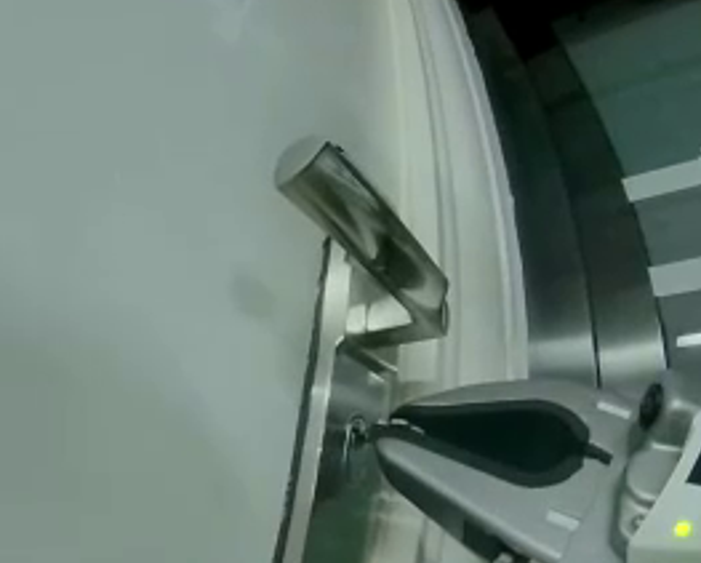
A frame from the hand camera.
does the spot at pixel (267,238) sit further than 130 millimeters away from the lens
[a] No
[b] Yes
[b] Yes
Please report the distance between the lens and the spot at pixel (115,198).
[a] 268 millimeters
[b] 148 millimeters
[b] 148 millimeters
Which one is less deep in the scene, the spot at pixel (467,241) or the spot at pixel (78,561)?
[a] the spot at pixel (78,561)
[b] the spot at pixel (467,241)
[a] the spot at pixel (78,561)
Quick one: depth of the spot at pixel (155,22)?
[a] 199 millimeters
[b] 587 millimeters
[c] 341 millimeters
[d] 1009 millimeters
[a] 199 millimeters
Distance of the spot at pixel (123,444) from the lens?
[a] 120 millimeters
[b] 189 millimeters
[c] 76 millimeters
[a] 120 millimeters
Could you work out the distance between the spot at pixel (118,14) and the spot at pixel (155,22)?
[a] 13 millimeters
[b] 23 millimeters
[b] 23 millimeters
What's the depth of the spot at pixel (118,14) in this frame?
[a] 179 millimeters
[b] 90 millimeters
[a] 179 millimeters
